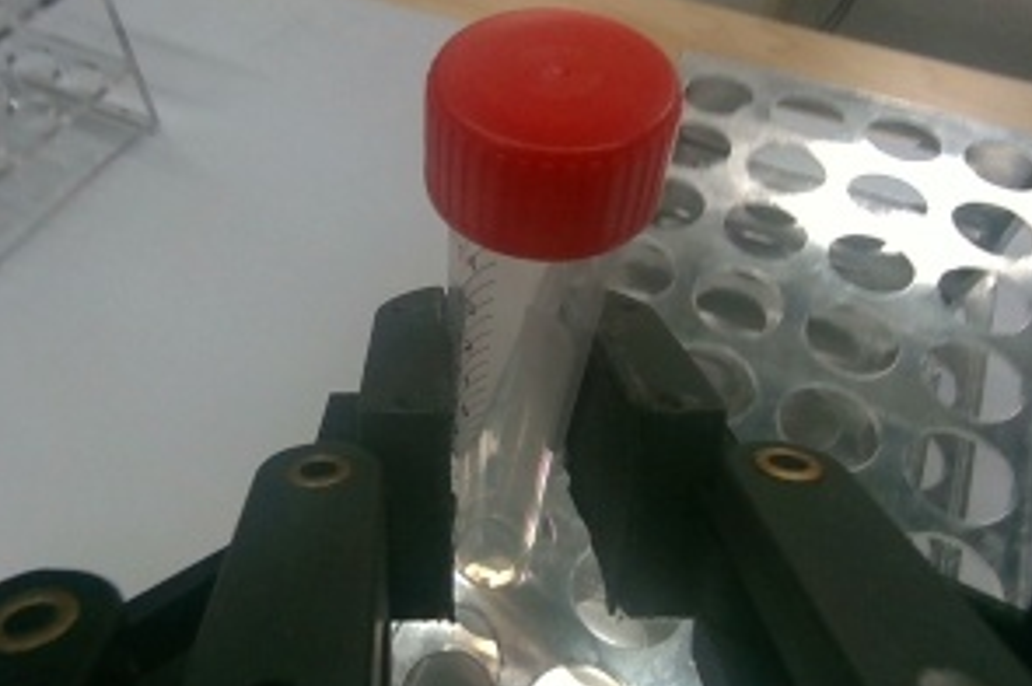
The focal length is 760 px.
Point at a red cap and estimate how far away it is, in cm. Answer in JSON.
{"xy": [554, 89], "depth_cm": 5.9}
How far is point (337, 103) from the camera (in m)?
0.324
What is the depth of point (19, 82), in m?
0.271
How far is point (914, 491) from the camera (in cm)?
13.6
